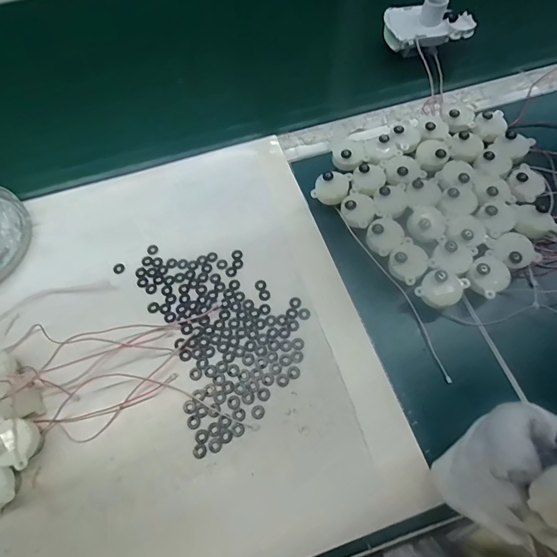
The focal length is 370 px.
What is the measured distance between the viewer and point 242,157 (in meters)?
0.407

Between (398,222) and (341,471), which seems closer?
(341,471)

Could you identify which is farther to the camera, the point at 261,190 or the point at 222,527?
the point at 261,190

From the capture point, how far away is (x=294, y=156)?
1.326 ft

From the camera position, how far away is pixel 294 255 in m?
0.360

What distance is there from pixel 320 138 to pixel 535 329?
11.19 inches

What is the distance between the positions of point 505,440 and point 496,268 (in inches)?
6.60

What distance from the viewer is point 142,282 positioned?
0.346m

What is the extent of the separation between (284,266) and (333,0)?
72.4cm

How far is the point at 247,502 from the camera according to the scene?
0.270 metres

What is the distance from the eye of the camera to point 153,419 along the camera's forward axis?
29.5 centimetres

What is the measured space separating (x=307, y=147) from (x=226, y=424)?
29.2 cm

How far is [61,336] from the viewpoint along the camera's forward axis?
1.018ft

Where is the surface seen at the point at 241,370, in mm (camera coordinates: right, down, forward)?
(-32, 78, 312)

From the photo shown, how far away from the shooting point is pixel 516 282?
0.344m

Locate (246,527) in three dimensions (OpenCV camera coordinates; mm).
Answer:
(-23, 179, 264)

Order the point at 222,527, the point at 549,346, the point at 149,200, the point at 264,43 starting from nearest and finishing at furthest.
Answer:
the point at 222,527
the point at 549,346
the point at 149,200
the point at 264,43

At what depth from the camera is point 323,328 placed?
12.91 inches

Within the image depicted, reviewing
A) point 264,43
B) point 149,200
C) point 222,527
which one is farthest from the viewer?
point 264,43

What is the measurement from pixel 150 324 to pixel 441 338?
0.257 metres

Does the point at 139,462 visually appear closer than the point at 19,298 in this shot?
Yes

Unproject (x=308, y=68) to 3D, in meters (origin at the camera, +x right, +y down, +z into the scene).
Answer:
(0.072, -0.511, 0.888)

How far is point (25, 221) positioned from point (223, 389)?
0.906 ft
